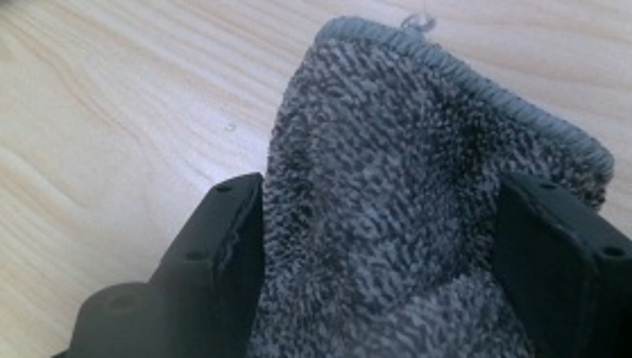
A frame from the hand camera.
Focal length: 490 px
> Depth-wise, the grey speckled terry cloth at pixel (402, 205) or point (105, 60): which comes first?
The grey speckled terry cloth at pixel (402, 205) sits closer.
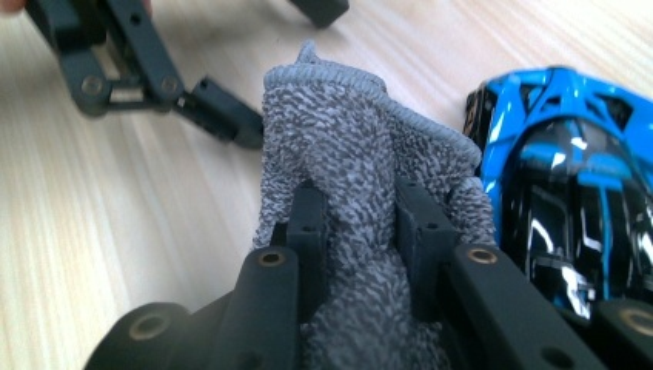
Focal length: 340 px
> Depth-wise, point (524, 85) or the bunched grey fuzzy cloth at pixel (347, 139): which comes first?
The bunched grey fuzzy cloth at pixel (347, 139) sits closer.
